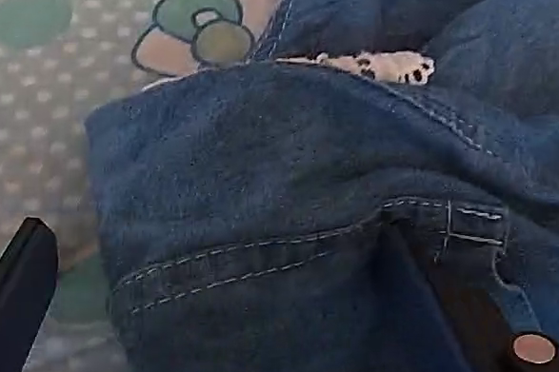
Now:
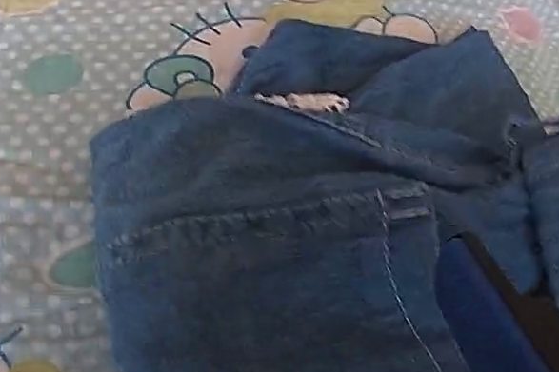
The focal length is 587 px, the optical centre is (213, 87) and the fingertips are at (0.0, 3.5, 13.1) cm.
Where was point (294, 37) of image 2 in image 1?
out of view
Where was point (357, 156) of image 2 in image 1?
[450, 154]
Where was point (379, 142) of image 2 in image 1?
[474, 138]
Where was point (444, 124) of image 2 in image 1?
[531, 95]
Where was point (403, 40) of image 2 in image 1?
out of view
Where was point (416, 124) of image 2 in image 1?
[509, 108]
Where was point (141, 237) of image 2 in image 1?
[177, 267]
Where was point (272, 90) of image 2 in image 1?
[334, 44]
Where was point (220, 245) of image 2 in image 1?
[286, 274]
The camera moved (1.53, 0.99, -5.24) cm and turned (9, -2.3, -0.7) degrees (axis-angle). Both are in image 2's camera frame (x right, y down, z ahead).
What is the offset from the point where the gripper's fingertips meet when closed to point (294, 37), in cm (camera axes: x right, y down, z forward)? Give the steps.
Match in image 1: out of view, so can't triangulate
Depth ≈ 21.3 cm
Right of the camera = (x - centre x) * depth / focal length = (294 - 213) * 21.3 / 587 = 2.9 cm
Down from the camera = (y - centre y) * depth / focal length = (37 - 87) * 21.3 / 587 = -1.8 cm
From the fingertips = (right, down, depth) - fingertips = (2.9, -1.8, 21.3) - (0.0, 3.5, 13.1) = (2.9, -5.3, 8.2) cm
Would closing now pinch that exact spot? no
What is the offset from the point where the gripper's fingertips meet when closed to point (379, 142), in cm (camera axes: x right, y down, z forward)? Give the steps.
Match in image 1: (474, 138)
Lens distortion: too large to triangulate
Depth ≈ 16.8 cm
Right of the camera ≈ 4.9 cm
Down from the camera ≈ 1.6 cm
From the fingertips = (right, down, depth) - fingertips = (4.9, 1.6, 16.8) - (0.0, 3.5, 13.1) = (4.9, -1.9, 3.7) cm
Would closing now pinch that exact spot? no
